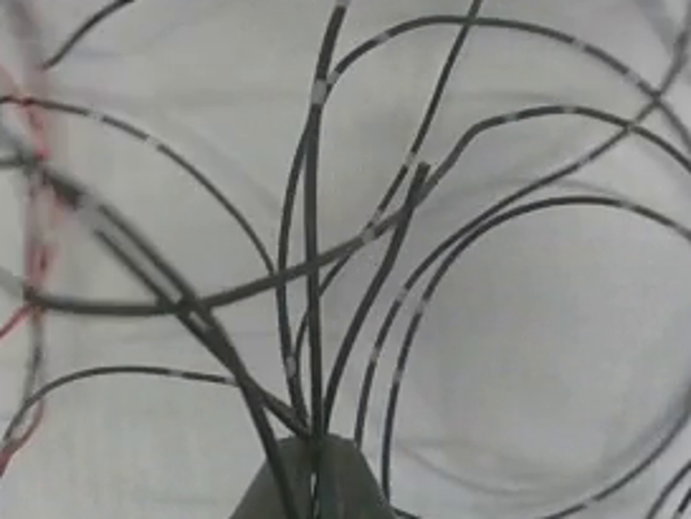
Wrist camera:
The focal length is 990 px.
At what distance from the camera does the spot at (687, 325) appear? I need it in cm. From the lens, the spot at (687, 325) is about 21 cm away.
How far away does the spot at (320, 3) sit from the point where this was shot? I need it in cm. From the lens, the spot at (320, 3) is about 22 cm away.
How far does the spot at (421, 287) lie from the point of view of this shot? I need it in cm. The camera sees the spot at (421, 287) at a depth of 22 cm.
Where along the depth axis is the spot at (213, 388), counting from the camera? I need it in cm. In this image, the depth of the spot at (213, 388) is roughly 23 cm.
